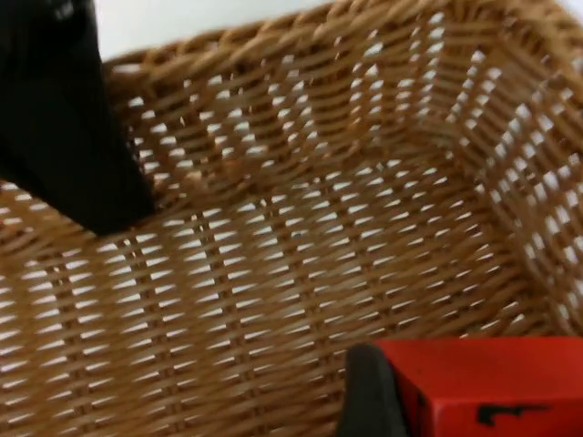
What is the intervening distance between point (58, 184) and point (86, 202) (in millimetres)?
13

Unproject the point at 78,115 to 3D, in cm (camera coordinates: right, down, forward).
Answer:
(-5.8, -3.3, 15.3)

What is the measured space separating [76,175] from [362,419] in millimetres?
126

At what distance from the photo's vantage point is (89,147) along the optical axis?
0.537 ft

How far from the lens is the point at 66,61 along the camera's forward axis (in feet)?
0.47

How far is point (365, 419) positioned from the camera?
0.08 metres

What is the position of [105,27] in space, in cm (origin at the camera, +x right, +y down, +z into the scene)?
(-12.5, -13.9, 37.8)

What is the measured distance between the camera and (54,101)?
0.480 ft

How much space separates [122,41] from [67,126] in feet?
0.81

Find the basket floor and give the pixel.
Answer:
[273, 246]

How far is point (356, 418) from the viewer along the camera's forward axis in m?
0.08

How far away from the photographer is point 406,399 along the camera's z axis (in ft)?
0.32

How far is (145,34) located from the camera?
1.245 ft

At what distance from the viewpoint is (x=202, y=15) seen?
390 millimetres
